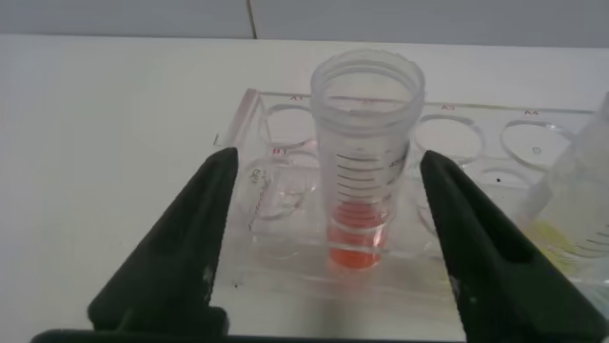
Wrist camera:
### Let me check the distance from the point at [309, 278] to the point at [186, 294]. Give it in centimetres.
10.4 cm.

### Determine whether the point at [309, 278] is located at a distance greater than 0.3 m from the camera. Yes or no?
No.

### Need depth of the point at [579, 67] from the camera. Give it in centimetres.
26.3 cm.

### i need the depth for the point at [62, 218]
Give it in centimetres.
20.6 cm.

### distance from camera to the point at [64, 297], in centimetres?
17.3 cm.

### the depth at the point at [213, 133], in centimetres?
24.5 cm.

